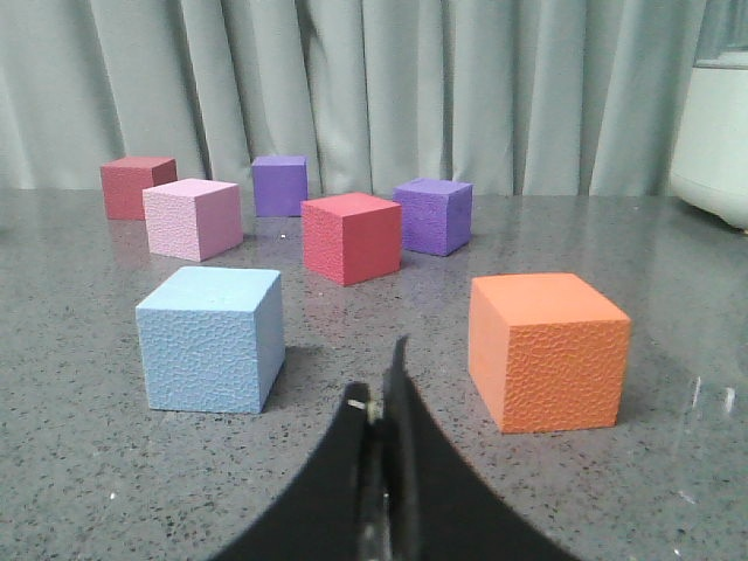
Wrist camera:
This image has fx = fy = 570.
The camera depth at the orange cube is 26.9 cm.
The width of the orange cube is 8.4 cm.
